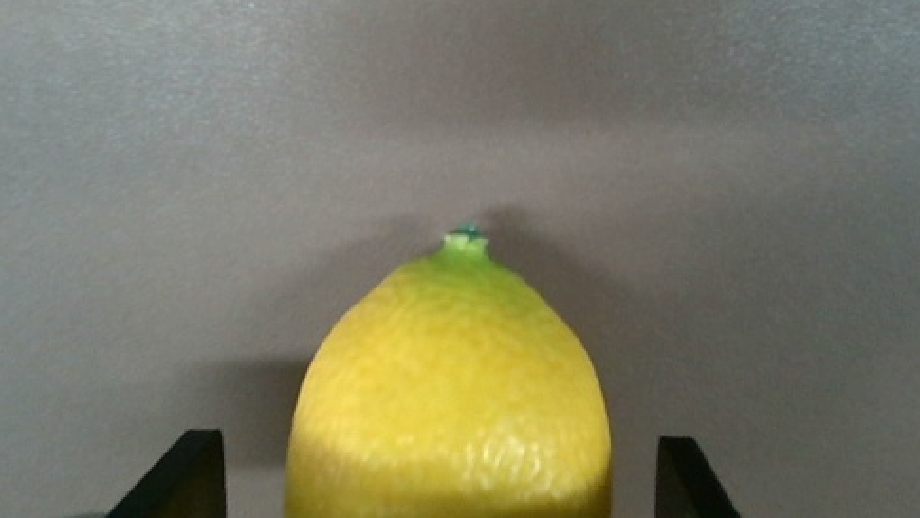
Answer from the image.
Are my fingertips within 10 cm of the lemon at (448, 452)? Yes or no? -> Yes.
